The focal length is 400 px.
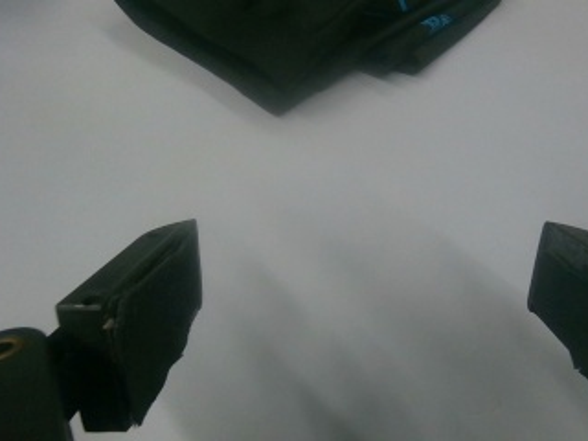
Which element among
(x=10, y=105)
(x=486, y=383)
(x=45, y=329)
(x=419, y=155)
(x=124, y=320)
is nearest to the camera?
(x=124, y=320)

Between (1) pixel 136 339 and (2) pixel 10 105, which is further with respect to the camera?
(2) pixel 10 105

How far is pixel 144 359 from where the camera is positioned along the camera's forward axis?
0.230 ft

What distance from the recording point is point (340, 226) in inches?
6.57

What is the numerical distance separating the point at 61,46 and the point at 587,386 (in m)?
0.33

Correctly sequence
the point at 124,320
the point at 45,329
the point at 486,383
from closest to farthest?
the point at 124,320 < the point at 486,383 < the point at 45,329

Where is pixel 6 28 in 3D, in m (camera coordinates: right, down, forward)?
(-0.195, -0.131, 0.287)

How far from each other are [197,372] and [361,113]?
14.2 centimetres

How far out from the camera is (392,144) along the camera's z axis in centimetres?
19.1

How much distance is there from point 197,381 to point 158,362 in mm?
70

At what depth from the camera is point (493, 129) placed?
0.625 feet

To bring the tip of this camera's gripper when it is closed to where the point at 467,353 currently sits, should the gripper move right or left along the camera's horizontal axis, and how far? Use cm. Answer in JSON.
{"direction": "right", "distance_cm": 4.1}

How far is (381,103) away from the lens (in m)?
0.21

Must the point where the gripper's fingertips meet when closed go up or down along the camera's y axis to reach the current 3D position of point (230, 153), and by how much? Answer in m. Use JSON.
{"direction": "up", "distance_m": 0.039}

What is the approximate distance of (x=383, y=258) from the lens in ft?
0.51

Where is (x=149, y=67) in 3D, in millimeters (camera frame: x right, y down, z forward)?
(-86, -92, 247)

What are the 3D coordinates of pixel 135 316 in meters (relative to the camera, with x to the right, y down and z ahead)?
(-0.026, 0.016, 0.068)

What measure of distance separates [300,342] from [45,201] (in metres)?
0.14

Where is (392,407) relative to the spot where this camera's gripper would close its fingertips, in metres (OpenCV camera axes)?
(0.014, 0.053, 0.014)

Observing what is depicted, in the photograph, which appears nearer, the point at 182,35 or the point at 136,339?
the point at 136,339

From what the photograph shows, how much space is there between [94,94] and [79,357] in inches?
8.25

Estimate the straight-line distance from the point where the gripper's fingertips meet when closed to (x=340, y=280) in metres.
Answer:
0.04

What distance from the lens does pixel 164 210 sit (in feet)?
0.59

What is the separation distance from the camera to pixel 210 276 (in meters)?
0.16

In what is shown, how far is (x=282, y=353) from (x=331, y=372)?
0.02 metres

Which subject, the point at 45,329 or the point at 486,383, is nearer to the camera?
the point at 486,383

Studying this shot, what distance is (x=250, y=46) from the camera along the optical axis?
206 mm
